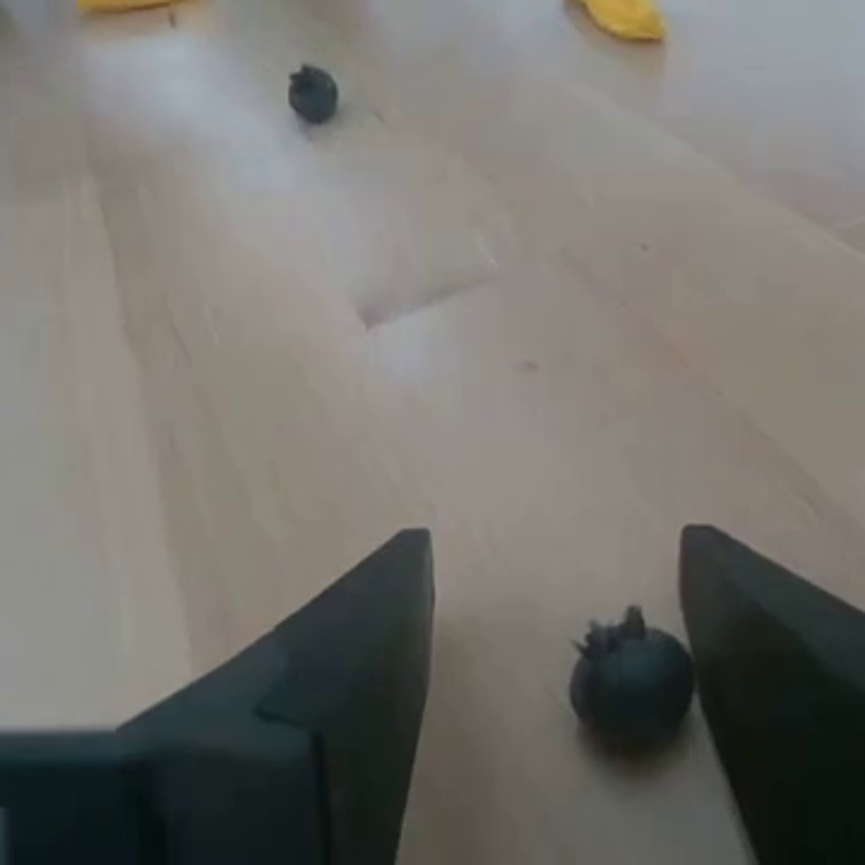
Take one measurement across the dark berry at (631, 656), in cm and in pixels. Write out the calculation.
Real size ~ 1.8 cm
Edge pixels: (631, 606), (631, 748)
Size in the image = 748 - 606 = 142 px
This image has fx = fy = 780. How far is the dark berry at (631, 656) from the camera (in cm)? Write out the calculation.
Distance from the camera = focal length * real size / size in the image = 780 * 1.8 / 142 = 9.9 cm
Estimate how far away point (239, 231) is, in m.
0.19
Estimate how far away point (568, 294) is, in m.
0.16
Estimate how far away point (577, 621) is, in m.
0.10
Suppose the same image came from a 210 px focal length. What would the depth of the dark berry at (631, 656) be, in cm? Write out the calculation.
Distance from the camera = focal length * real size / size in the image = 210 * 1.8 / 142 = 2.7 cm
